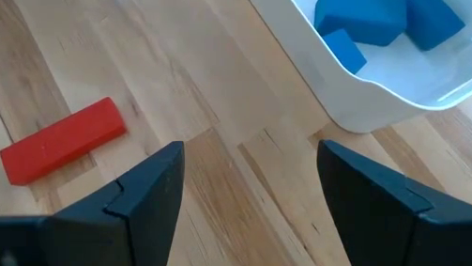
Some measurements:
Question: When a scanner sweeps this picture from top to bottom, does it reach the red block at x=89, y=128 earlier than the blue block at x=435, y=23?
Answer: no

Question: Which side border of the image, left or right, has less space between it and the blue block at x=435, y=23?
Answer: right

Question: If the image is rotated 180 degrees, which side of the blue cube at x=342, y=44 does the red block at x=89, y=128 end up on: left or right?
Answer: right

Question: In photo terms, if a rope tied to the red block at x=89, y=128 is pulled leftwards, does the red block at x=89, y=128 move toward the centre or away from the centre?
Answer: away from the centre

